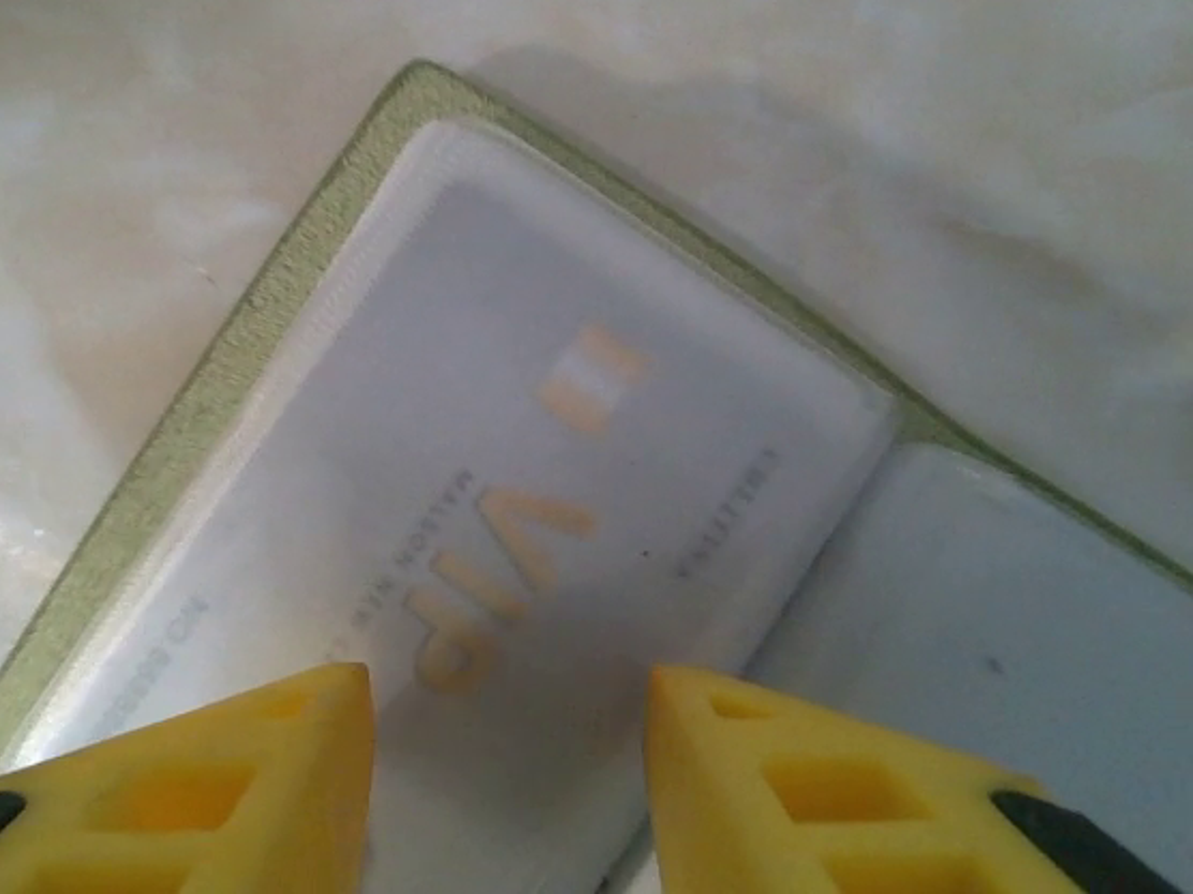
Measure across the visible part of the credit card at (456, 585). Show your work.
Physical size ≈ 5.6 cm
Edge pixels: (231, 435), (642, 709)
Size in the image = √((642 − 231)² + (709 − 435)²) = 494 px
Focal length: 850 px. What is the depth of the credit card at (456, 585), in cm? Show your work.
Distance = focal length × physical size / size in the image = 850 × 5.6 / 494 = 9.6 cm
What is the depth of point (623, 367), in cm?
9.7
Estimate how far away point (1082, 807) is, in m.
0.096
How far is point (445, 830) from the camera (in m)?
0.095
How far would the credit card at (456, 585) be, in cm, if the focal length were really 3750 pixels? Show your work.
Distance = focal length × physical size / size in the image = 3750 × 5.6 / 494 = 42.5 cm
